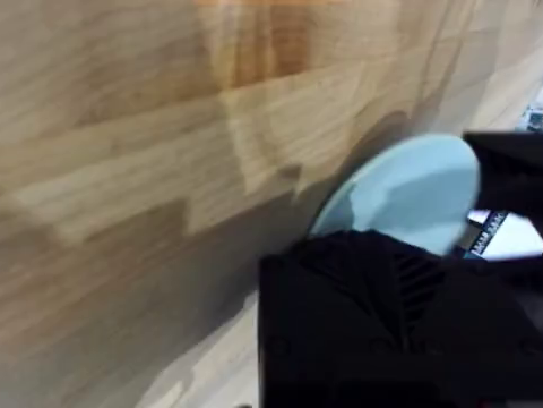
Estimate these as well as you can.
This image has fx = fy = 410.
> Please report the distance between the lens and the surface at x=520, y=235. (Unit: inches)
89.7 inches
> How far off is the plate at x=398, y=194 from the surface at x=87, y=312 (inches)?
6.0 inches
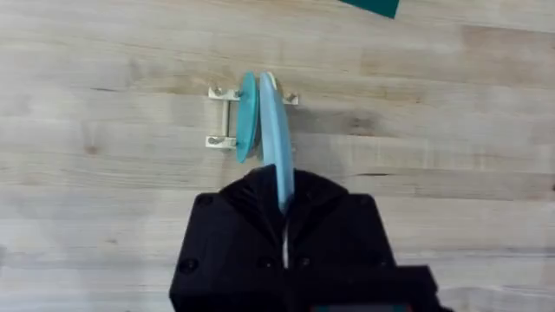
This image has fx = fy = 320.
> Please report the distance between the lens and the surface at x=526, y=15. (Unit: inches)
20.0 inches
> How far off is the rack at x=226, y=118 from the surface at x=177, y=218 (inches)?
6.3 inches
